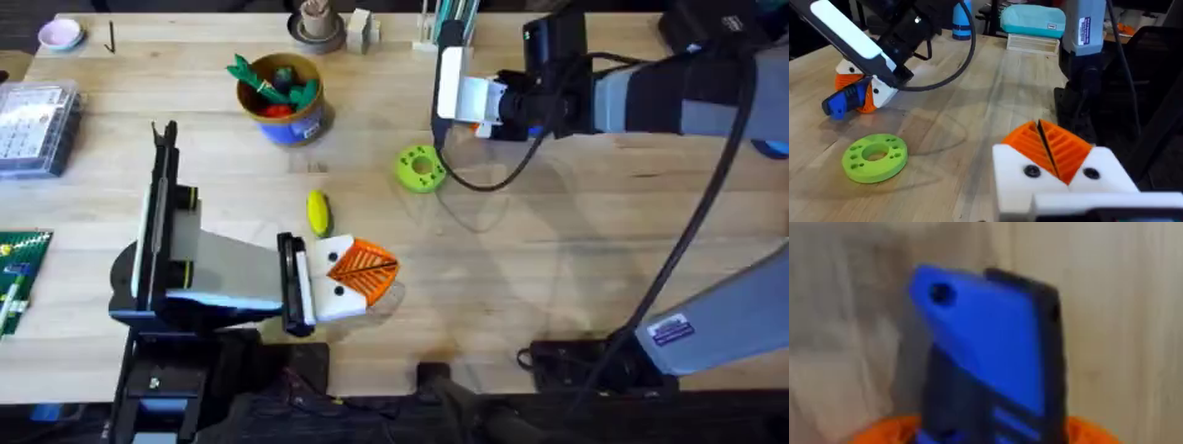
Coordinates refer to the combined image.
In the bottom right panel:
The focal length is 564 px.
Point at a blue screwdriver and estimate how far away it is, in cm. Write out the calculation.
Pixel: (986, 438)
Opposite edges: (914, 441), (1065, 438)
Span in the image = √((1065 - 914)² + (441 - 438)²) = 151 px
Actual span ≈ 4.7 cm
Depth = focal length · actual span / span in the image = 564 · 4.7 / 151 = 17.6 cm
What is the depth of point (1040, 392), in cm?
16.9
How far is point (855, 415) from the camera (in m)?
0.183
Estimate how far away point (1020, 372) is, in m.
0.167
